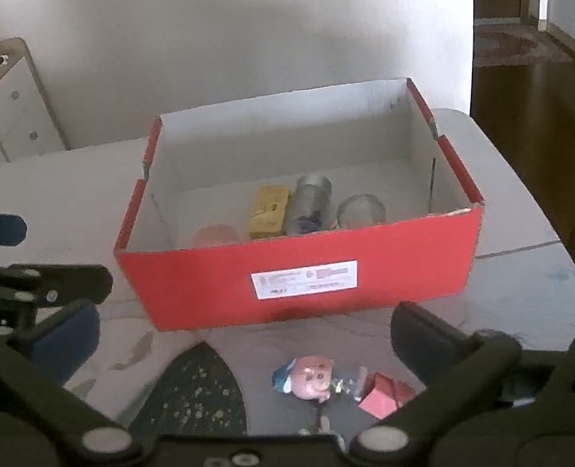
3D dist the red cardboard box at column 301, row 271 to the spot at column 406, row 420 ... 292 millimetres
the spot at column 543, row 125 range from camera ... 1864 millimetres
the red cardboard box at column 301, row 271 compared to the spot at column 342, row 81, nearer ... the red cardboard box at column 301, row 271
